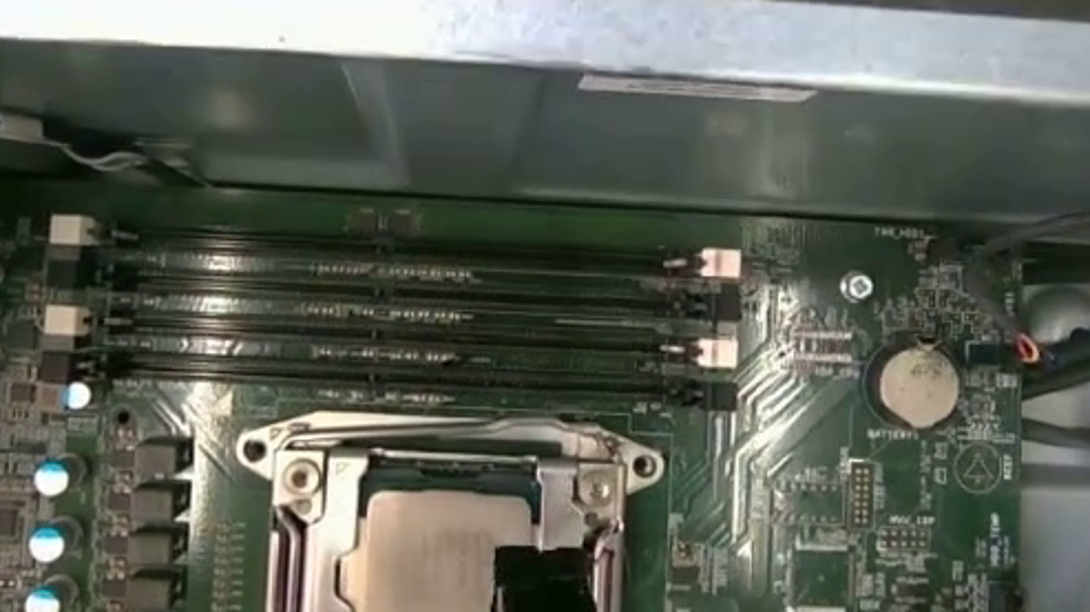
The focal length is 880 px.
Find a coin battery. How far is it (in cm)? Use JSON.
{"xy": [916, 381], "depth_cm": 21.2}
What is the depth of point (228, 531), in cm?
20.8
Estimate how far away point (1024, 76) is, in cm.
7.0
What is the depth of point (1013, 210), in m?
0.193
